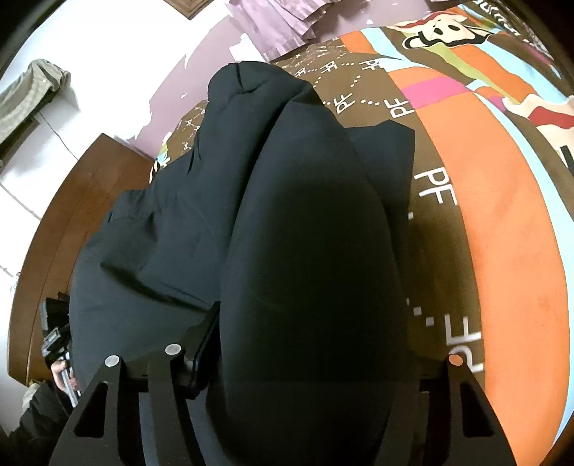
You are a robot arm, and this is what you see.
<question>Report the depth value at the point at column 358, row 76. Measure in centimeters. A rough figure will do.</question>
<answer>Somewhere near 21 centimetres.</answer>
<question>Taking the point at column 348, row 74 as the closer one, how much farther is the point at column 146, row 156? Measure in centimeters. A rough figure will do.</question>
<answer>I'd say 90 centimetres.</answer>
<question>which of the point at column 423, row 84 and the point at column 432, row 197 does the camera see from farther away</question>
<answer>I think the point at column 423, row 84.</answer>
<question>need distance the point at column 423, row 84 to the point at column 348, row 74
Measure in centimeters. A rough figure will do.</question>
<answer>10 centimetres</answer>
